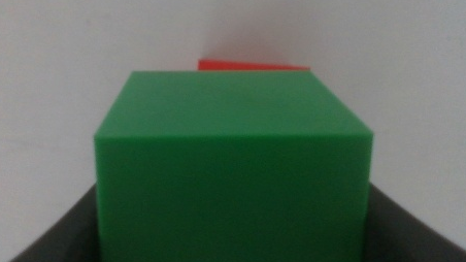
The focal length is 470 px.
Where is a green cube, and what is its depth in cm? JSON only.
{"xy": [233, 148], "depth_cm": 9.2}
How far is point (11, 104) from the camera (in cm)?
24.5
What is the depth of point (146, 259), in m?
0.10
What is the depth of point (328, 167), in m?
0.10
